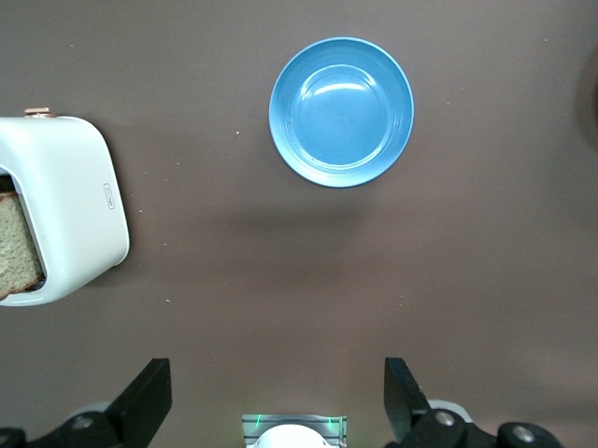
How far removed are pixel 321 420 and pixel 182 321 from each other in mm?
316

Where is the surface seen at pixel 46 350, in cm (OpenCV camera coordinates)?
(-46.2, 22.1, 64.7)

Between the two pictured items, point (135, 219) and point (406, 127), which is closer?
point (406, 127)

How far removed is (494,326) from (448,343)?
82mm

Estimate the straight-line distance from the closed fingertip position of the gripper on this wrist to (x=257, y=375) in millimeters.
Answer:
528

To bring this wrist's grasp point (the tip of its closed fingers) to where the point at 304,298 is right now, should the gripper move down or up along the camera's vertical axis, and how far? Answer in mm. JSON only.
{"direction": "down", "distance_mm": 55}

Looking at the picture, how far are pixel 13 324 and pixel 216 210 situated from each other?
43.0 centimetres

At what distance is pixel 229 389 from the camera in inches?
25.89

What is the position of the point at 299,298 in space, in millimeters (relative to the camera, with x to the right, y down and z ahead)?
(-5, 117, 602)

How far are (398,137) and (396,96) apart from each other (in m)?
0.055

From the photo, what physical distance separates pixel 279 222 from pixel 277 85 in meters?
0.201

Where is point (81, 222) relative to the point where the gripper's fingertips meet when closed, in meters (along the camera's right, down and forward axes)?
(-0.271, -0.069, 0.295)

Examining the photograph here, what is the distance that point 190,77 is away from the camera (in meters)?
0.512

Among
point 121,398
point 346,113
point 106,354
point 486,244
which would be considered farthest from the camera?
point 106,354

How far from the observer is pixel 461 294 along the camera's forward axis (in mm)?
591

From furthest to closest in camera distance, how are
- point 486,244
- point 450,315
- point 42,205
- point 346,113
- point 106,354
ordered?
point 106,354
point 450,315
point 486,244
point 346,113
point 42,205

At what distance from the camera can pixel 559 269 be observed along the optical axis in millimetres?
573

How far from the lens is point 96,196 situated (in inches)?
19.41

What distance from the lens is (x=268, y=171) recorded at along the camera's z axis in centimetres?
54.6

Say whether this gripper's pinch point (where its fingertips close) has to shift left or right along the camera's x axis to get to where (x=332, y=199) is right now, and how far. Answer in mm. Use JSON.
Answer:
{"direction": "right", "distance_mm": 56}

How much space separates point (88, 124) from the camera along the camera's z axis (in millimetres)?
516

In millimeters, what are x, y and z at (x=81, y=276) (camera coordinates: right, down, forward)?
(-283, 63, 461)

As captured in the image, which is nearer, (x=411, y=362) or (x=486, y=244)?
(x=486, y=244)

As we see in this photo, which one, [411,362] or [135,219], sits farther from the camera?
[411,362]

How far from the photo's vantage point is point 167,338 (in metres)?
0.632

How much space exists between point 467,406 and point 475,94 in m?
0.535

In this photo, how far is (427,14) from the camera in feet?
1.577
